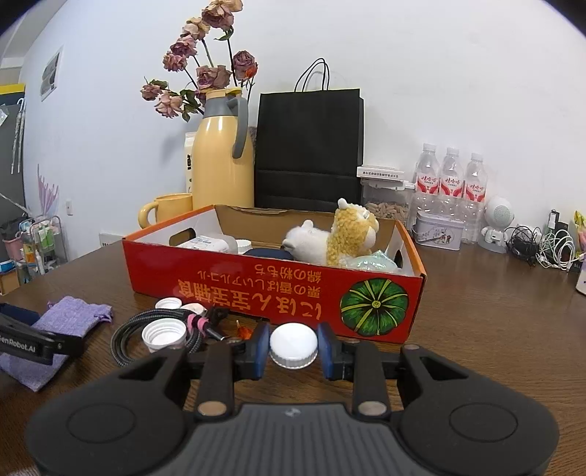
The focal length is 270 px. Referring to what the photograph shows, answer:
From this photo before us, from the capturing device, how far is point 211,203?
0.537 m

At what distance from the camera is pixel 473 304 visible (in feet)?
0.991

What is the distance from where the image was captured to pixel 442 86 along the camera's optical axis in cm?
50.2

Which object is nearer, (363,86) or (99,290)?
(99,290)

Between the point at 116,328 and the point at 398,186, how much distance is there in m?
0.531

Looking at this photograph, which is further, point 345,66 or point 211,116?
point 345,66

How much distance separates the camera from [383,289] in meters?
0.217

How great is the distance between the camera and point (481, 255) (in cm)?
49.9

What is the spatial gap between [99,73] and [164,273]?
1.364 m

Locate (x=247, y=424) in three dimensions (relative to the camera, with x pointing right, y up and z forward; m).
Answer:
(-0.010, -0.034, 0.050)

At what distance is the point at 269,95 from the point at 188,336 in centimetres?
59.3

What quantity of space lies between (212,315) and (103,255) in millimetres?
343

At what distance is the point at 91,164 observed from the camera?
1012mm

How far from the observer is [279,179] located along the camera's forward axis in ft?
2.056

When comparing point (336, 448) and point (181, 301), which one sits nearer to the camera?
point (336, 448)

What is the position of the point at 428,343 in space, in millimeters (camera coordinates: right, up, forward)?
(131, -77, 234)

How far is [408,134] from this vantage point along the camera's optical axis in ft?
1.918

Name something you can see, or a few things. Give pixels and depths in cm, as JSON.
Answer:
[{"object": "tin", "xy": [438, 231], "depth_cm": 51.6}, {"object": "plush alpaca", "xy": [341, 238], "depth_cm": 32.4}, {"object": "red cardboard box", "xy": [278, 293], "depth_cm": 24.4}, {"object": "white bottle cap", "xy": [293, 345], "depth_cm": 11.8}]
